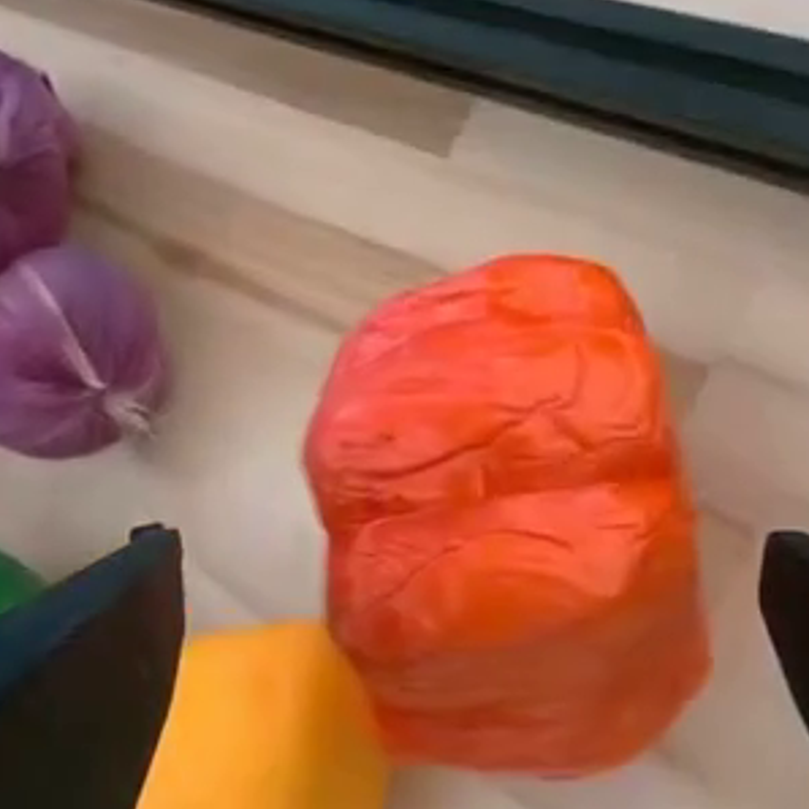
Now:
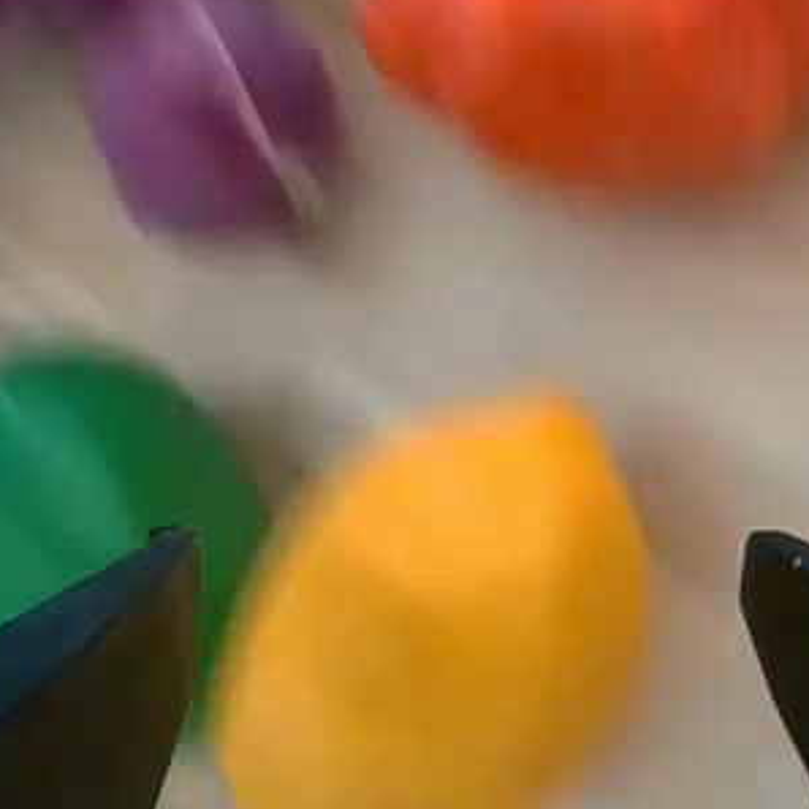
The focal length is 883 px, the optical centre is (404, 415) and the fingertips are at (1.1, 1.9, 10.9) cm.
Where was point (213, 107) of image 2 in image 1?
[49, 354]
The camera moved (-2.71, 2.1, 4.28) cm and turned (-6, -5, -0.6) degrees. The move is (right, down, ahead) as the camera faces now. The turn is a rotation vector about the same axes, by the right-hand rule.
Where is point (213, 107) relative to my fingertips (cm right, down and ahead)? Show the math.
Same point in image 1: (49, 354)
Lens distortion: small
With the camera's turn undone = (49, 354) rotated by (6, 5, 0.6) degrees = (133, 260)
Shift in y = 260 - 107 = 153 px
Pixels from centre = 260 - 415 = -155 px
Depth = (focal length * move down - pixels from centre * move ahead) / shift = (883 * 2.1 - (-155) * 4.28) / 153 = (1854.3 - (-663.4)) / 153 = 2517.7 / 153 = 16.5 cm
Right of the camera = (x - centre x) * depth / focal length = (213 - 404) * 16.5 / 883 = -3.6 cm
Down from the camera = (y - centre y) * depth / focal length = (107 - 415) * 16.5 / 883 = -5.8 cm
From the fingertips = (right, down, depth) - fingertips = (-3.6, -5.8, 16.5) - (1.1, 1.9, 10.9) = (-4.7, -7.7, 5.6) cm
Would the fingertips close on that exact spot? no
